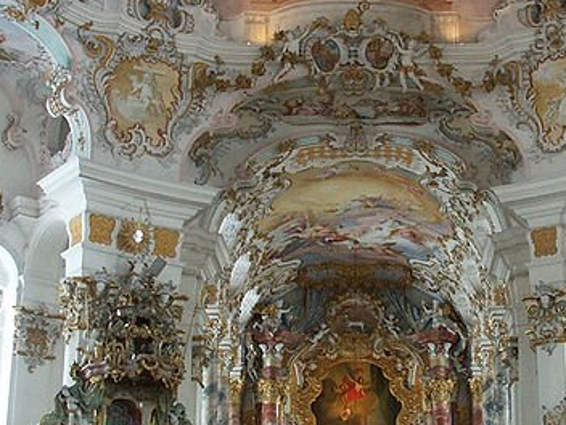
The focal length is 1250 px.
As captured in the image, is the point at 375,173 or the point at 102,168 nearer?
the point at 102,168

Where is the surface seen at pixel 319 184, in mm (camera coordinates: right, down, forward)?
(721, -553, 24731)

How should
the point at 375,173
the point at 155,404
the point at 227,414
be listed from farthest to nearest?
the point at 227,414 > the point at 375,173 > the point at 155,404

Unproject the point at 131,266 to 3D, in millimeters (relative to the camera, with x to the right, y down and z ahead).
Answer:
(-2156, 774, 17943)

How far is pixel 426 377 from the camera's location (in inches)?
1326

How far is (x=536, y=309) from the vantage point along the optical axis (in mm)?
17882

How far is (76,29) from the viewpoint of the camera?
60.7ft

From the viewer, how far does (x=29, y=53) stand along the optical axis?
62.9 ft

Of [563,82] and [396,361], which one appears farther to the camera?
[396,361]

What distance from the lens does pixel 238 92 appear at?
19432 mm

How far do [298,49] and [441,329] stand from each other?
626 inches

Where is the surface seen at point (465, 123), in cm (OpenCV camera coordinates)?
(295, -144, 2010)

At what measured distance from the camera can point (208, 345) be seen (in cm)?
2213

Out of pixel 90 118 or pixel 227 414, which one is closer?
pixel 90 118

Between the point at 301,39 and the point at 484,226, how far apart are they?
5252 mm

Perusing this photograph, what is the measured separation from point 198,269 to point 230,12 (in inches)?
169

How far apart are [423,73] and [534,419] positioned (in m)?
5.86

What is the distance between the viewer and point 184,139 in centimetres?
1926

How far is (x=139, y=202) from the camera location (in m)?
18.6

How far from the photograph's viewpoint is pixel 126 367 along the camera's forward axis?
1704cm

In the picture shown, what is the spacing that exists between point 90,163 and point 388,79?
4.68 meters

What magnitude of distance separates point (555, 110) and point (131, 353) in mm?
7240

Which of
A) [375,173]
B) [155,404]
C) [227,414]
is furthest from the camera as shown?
[227,414]
